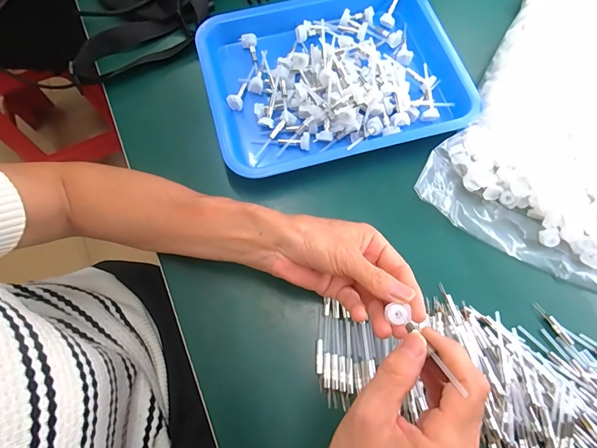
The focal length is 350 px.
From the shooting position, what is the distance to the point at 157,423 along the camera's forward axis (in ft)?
1.210

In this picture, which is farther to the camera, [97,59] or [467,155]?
[97,59]

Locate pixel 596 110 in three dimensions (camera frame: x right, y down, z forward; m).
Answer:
(0.331, -0.127, 0.392)

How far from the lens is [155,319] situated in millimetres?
457

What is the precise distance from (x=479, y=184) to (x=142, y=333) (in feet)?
1.363

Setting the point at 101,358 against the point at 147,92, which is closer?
the point at 101,358

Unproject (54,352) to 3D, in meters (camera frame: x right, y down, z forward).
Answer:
(-0.180, 0.095, 0.259)

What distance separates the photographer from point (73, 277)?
47.7cm

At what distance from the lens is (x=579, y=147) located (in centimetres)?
36.8

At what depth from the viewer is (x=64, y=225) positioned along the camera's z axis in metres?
0.320

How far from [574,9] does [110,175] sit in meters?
0.573

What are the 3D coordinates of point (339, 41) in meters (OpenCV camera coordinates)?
(0.048, -0.214, 0.413)

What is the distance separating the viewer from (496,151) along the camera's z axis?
36.4cm

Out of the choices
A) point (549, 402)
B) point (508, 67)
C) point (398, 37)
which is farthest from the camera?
point (398, 37)

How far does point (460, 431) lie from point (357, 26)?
1.424 ft

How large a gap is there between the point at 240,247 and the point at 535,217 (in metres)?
0.301

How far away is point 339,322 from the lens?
327 millimetres

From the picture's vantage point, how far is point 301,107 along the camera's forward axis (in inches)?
15.25

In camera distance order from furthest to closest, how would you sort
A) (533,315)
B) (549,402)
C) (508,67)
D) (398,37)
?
(398,37)
(508,67)
(533,315)
(549,402)

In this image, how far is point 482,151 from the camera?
14.36 inches

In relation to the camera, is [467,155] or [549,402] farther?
[467,155]

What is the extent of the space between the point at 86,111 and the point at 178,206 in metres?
1.195

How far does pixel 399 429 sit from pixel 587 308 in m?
0.258
